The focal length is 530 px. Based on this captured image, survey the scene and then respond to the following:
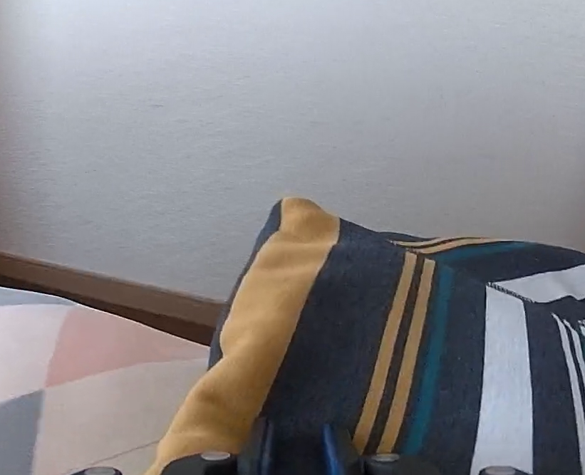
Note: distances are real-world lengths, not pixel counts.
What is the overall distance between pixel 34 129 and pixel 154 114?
0.35 meters

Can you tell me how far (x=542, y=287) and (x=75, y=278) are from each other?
133.7 cm

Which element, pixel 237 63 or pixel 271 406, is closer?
pixel 271 406

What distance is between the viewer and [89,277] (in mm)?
1346

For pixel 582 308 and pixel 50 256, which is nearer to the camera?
pixel 582 308

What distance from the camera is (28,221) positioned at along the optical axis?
1328 millimetres

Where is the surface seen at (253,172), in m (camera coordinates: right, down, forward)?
(-0.084, -0.141, 1.146)

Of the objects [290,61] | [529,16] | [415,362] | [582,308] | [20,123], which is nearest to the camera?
[415,362]

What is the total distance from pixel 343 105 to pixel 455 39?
0.26 metres

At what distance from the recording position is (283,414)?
13.5 centimetres

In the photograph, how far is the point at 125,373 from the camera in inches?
12.44

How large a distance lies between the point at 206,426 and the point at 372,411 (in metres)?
0.05

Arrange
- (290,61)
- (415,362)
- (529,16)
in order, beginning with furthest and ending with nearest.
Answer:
(290,61) → (529,16) → (415,362)

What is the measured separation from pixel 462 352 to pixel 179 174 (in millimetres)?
1080

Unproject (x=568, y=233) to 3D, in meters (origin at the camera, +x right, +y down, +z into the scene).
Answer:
(0.590, -0.024, 1.031)

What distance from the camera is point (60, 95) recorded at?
1.17 metres

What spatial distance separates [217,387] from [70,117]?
1.21m

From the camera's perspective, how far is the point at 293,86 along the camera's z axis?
41.67 inches

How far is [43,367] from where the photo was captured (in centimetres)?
30.5

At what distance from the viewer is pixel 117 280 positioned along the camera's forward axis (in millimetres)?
1332

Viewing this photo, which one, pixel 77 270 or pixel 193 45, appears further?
pixel 77 270

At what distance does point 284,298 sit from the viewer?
17.8 centimetres

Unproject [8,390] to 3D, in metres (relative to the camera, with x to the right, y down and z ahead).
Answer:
(-0.172, 0.087, 0.278)
